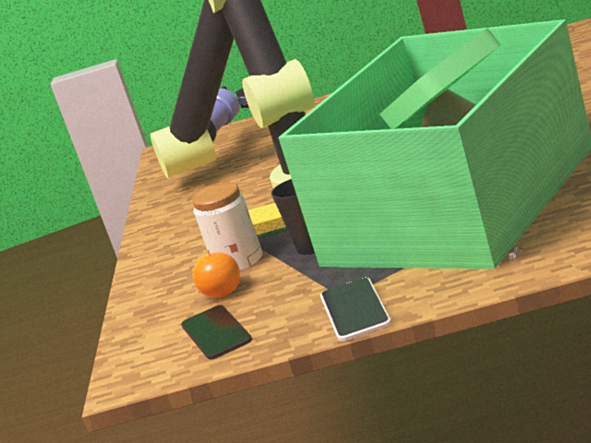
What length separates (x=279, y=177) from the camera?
7.596 feet

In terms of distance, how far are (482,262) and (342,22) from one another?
3.031 metres

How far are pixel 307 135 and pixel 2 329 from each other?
2.457 m

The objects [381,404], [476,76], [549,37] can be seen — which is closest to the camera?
[549,37]

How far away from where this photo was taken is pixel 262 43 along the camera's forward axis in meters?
2.253

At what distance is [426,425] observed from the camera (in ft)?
9.645

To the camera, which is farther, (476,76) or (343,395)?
(343,395)

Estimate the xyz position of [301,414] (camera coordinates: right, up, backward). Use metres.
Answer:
(0.014, -0.464, -3.138)

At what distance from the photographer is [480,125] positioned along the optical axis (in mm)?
1809

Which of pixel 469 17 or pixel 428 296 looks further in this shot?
pixel 469 17

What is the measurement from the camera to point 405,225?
1.886 meters

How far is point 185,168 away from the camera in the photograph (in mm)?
2458

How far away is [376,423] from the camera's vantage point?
3.010 metres

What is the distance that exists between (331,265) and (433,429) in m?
1.031

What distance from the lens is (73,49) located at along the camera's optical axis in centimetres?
459.0

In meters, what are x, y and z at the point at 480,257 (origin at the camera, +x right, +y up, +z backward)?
(0.261, -0.051, -1.843)

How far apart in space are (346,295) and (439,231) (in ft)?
0.531

